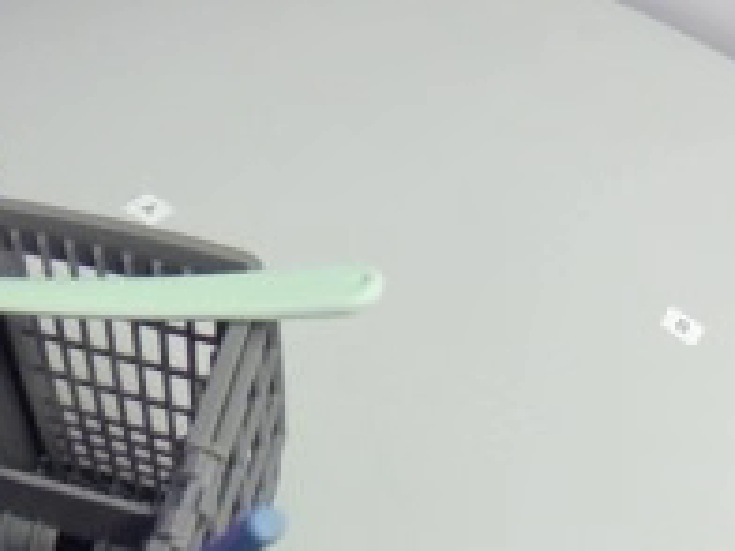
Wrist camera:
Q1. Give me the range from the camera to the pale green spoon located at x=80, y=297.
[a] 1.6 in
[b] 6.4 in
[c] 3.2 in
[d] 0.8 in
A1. b

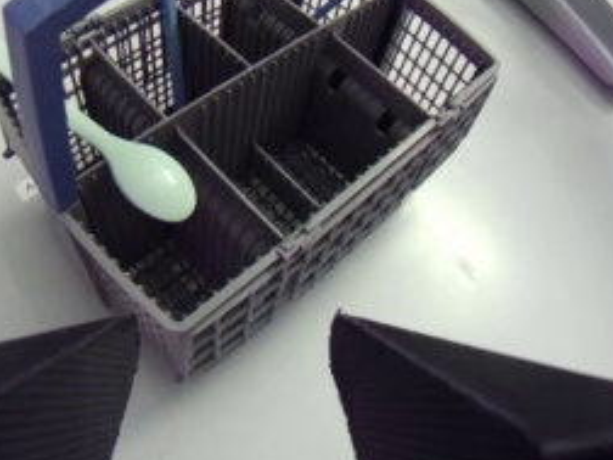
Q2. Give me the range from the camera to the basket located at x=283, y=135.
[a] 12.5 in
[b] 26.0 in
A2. a

